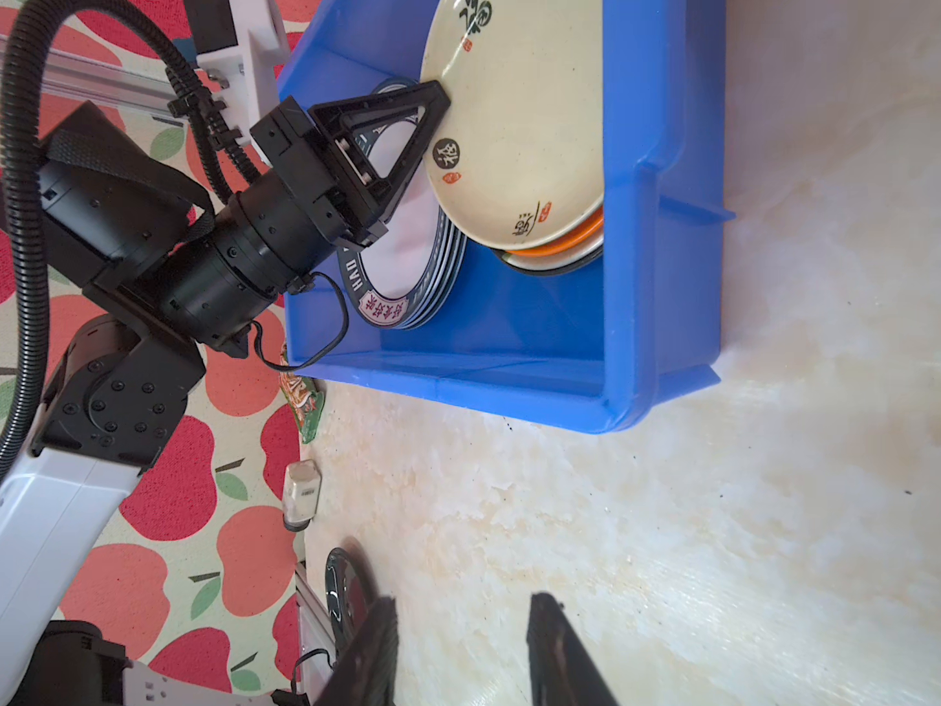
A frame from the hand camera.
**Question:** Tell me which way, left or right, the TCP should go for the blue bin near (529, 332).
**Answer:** right

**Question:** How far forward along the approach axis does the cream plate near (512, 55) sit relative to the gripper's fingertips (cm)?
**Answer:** 22.0 cm

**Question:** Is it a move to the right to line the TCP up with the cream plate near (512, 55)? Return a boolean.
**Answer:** true

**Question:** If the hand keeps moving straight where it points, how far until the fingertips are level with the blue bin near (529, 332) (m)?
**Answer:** 0.207 m

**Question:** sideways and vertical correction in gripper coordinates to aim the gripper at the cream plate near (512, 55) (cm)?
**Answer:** 3.1 cm right, 12.5 cm up

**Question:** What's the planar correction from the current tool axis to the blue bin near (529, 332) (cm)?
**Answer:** 4.9 cm right, 2.1 cm down

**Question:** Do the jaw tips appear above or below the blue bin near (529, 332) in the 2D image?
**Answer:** below

